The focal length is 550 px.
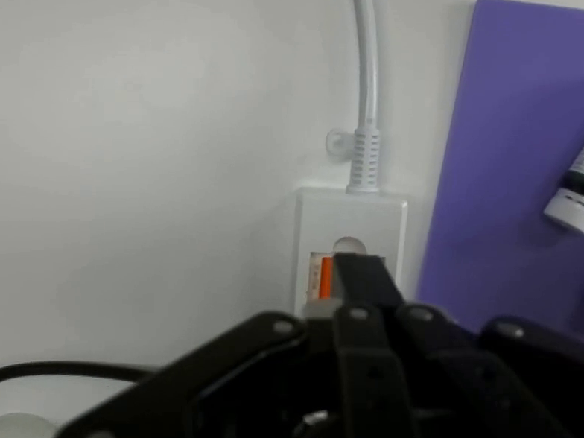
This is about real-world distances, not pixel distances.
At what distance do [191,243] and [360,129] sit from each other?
10.5 cm

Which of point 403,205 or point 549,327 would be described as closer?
point 403,205

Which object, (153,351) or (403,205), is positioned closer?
(403,205)

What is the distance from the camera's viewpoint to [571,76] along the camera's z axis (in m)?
0.27

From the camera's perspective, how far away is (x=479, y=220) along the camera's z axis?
0.911 feet

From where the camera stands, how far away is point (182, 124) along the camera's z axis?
0.909ft

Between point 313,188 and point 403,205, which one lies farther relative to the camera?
point 313,188

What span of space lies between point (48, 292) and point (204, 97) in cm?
13.6

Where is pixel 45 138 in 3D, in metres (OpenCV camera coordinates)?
(-0.129, -0.042, 0.280)

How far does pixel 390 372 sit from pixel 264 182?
0.622 ft

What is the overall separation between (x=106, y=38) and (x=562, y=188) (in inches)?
9.16

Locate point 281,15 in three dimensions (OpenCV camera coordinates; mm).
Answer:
(-5, -99, 269)

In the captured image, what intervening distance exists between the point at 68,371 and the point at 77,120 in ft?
0.45

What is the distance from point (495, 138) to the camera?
0.894 feet

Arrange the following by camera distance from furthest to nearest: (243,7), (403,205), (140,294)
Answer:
(140,294) > (243,7) > (403,205)

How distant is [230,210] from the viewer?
0.28 metres

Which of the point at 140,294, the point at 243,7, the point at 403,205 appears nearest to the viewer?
the point at 403,205

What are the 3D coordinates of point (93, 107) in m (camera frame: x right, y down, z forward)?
(-0.102, -0.057, 0.277)

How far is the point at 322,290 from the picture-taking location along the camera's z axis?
0.25 meters

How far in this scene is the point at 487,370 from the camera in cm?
10.0

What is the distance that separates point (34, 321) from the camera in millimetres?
293

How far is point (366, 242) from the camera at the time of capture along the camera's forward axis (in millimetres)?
244

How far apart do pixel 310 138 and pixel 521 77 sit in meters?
0.10
